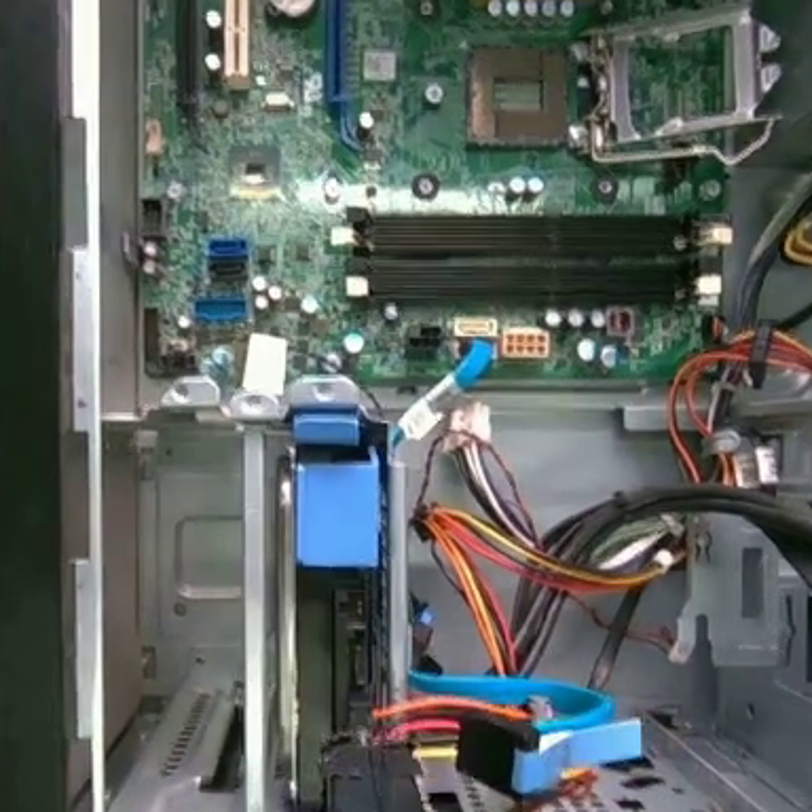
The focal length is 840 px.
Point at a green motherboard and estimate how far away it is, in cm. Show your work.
Location: (371, 189)
Edge pixels: (144, 165), (720, 165)
Span in the image = 720 - 144 = 576 px
Real span ≈ 24.2 cm
Depth = focal length · real span / span in the image = 840 · 24.2 / 576 = 35.3 cm
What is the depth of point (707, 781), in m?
0.293
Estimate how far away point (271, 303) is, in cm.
35.4
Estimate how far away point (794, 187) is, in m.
0.357
